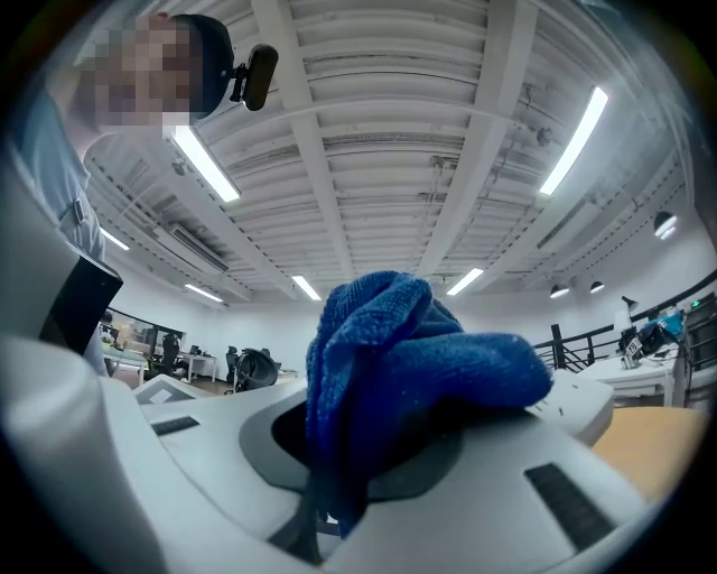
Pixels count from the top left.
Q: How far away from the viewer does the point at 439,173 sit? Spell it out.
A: one hundred fifty-nine centimetres
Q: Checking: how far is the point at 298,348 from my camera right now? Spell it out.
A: three hundred sixty-seven centimetres
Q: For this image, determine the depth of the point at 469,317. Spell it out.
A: three hundred fifty-eight centimetres
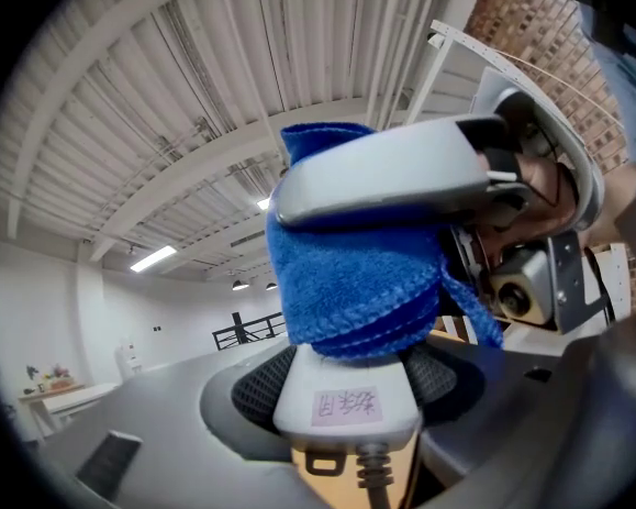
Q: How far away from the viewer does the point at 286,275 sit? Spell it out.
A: seven centimetres
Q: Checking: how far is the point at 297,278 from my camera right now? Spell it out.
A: seven centimetres
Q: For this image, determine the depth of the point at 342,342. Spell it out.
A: six centimetres
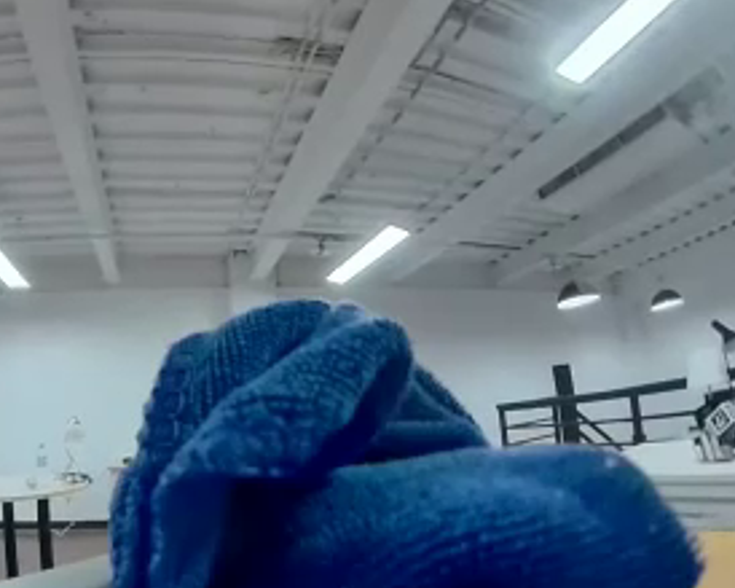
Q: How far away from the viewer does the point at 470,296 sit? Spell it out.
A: five hundred seven centimetres
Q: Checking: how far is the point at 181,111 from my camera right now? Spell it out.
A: two hundred nineteen centimetres
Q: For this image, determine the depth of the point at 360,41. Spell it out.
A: one hundred ninety-five centimetres
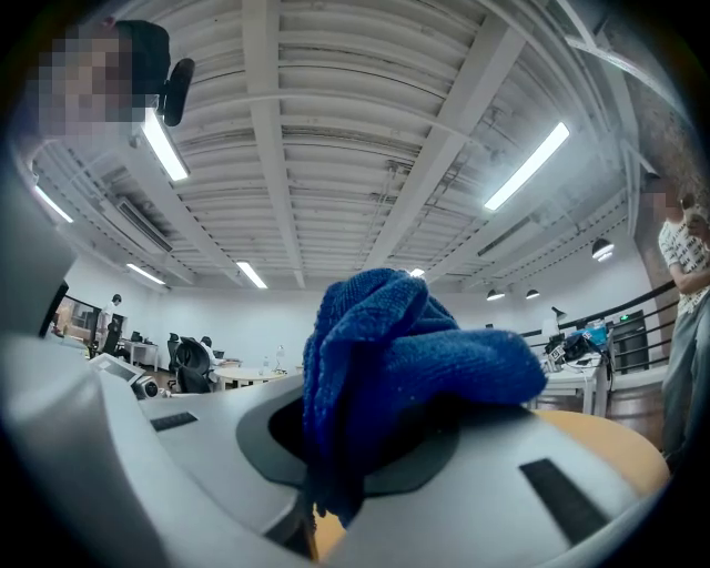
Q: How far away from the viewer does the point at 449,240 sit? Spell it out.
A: two hundred ninety-seven centimetres
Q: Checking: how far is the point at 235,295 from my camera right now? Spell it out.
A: three hundred fifty-five centimetres
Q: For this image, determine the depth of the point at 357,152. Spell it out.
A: one hundred forty-seven centimetres
